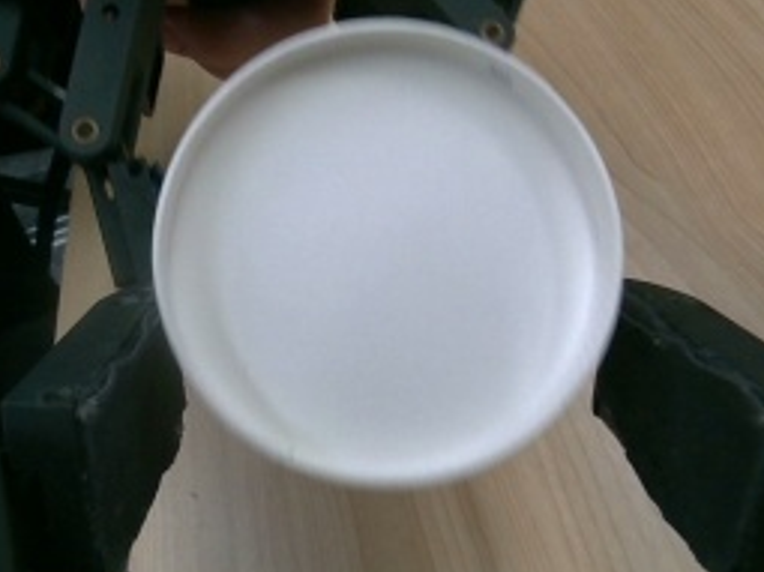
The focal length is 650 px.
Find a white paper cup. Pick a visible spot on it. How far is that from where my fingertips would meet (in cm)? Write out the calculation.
Where the fingertips would meet: at (388, 337), depth ≈ 11.2 cm
White paper cup: at (387, 226), depth ≈ 8.4 cm
Forward = object depth - fingertip depth = 8.4 - 11.2 = -2.8 cm
Right of the fingertips ≈ -0.2 cm
Down from the fingertips ≈ -1.6 cm
Total distance = sqrt(forward^2 + right^2 + down^2) = sqrt((-2.8)^2 + (-0.2)^2 + (-1.6)^2) = 3.2 cm
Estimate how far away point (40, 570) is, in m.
0.069
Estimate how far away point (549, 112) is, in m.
0.077
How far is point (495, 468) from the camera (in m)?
0.200
